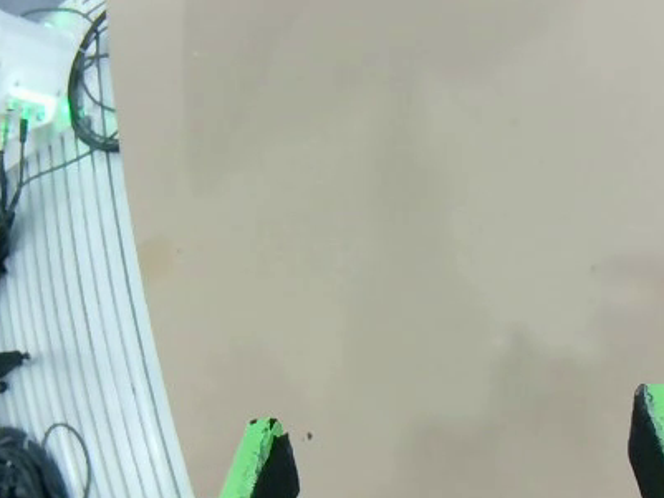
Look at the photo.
i need the depth for the spot at 234,272
No need to be exact.
In camera coordinates, the spot at 234,272 has a depth of 52 centimeters.

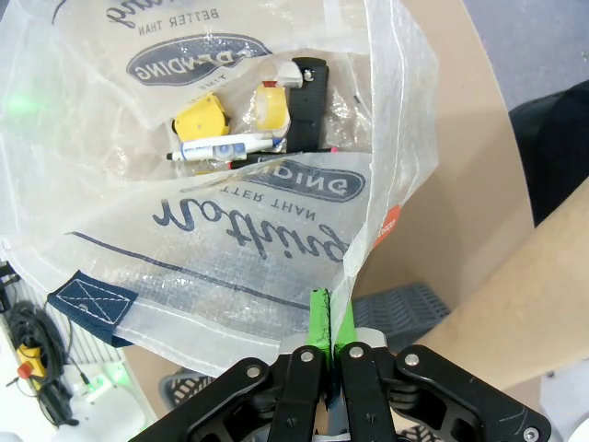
i need the depth for the spot at 314,111
No need to be exact.
In camera coordinates, the spot at 314,111 has a depth of 31 centimeters.

